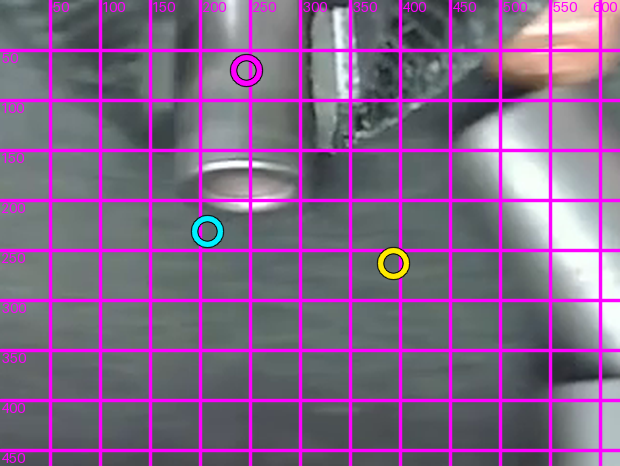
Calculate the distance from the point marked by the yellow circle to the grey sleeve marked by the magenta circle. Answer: 3.1 cm
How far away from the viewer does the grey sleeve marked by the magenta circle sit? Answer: The depth is 10.7 cm.
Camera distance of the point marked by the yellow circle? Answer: Looks like 11.6 cm.
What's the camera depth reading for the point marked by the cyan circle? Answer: It's 11.7 cm away.
